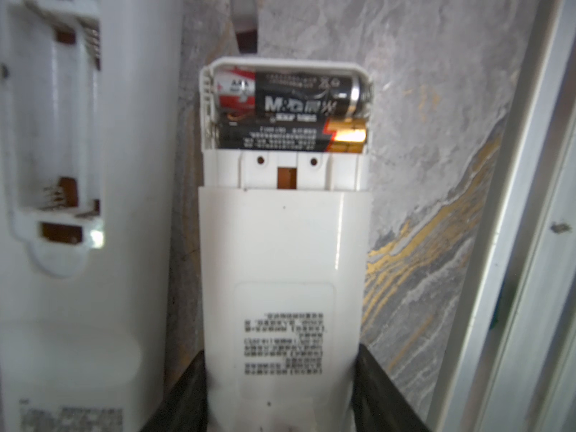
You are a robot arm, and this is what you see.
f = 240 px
Q: From where this photo was taken, how far away is the spot at pixel (403, 414)? [centimetres]
A: 6.2 cm
Q: In terms of distance to the camera, which is greater: the spot at pixel (559, 382) or the spot at pixel (321, 195)?
A: the spot at pixel (559, 382)
Q: More than 10 cm between the camera and the spot at pixel (356, 128)? Write 1 for yes and 0 for no.
A: 0
Q: If you measured straight from the spot at pixel (179, 43) to the spot at pixel (559, 382) with a ruler, what would you get? [centimetres]
A: 19.9 cm
Q: How far from the camera would you say the spot at pixel (330, 23) is? [centimetres]
A: 8.1 cm
